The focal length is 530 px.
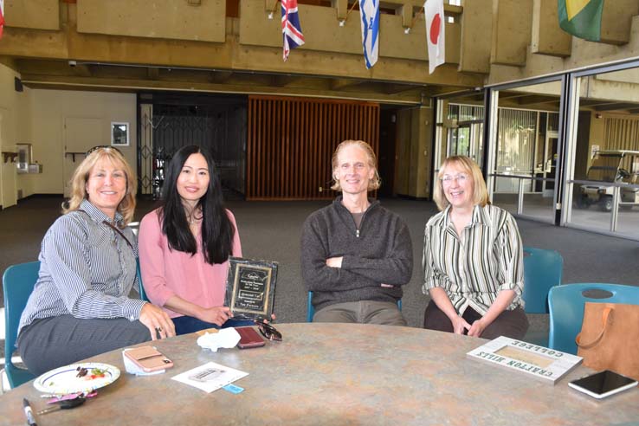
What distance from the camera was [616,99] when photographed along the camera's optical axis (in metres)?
8.62

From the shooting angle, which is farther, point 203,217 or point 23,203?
point 23,203

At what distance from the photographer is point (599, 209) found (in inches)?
351

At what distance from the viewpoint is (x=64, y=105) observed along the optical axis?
12.6 m

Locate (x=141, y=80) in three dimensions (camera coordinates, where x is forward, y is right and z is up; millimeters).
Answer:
(11945, -4023, 3005)

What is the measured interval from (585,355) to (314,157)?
1233 centimetres

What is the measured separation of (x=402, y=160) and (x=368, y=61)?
24.3 ft

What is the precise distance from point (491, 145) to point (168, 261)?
9.95 meters

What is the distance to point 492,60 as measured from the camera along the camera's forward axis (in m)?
9.62

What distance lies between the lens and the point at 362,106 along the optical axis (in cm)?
1400

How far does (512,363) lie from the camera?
1.44 m

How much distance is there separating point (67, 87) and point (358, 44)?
718 centimetres

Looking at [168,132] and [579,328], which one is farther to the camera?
[168,132]

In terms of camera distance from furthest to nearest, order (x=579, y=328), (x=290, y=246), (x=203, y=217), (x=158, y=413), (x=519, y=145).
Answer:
(x=519, y=145)
(x=290, y=246)
(x=203, y=217)
(x=579, y=328)
(x=158, y=413)

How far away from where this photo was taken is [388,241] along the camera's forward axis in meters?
2.51

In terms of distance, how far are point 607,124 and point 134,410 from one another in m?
9.59

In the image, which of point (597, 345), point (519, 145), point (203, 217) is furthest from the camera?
point (519, 145)

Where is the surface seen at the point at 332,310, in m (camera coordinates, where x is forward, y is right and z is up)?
(2.37, 0.06, -0.44)

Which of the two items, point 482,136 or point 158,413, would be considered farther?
point 482,136

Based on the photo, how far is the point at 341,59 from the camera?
948 centimetres

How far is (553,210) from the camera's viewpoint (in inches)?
367

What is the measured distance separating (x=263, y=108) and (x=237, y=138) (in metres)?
2.15

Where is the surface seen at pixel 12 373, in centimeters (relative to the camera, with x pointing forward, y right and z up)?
(193, -112, -59)
